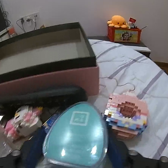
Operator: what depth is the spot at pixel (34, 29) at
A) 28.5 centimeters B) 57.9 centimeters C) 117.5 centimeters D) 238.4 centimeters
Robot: C
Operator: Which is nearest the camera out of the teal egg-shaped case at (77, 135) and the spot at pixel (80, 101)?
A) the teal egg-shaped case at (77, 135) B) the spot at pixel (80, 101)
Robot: A
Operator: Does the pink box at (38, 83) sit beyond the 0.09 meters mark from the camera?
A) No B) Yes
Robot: B
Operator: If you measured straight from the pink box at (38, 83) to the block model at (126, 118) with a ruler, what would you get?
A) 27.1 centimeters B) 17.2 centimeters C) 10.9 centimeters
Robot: C
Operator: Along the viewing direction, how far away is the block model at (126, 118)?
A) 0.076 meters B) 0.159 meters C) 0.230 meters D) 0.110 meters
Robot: D
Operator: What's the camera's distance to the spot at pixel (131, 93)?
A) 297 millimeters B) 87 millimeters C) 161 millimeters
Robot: C
